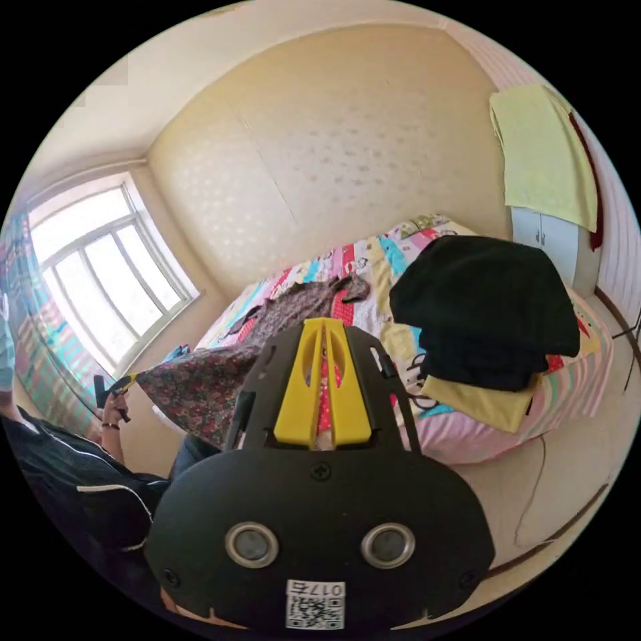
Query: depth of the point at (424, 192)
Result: 4.0 feet
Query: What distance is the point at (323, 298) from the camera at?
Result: 3.5 feet
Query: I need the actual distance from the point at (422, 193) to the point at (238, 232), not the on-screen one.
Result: 6.1 feet
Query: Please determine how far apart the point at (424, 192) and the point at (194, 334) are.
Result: 8.9 feet
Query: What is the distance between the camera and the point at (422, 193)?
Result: 4.1 feet
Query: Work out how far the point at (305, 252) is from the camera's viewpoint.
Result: 6.0 feet
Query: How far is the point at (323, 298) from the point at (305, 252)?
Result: 3.3 feet
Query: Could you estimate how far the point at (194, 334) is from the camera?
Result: 6.0 feet
